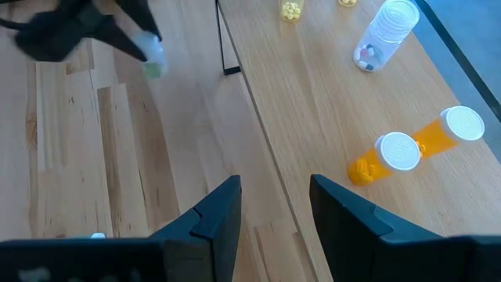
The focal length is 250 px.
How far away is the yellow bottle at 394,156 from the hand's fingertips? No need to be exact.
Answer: Around 9 cm.
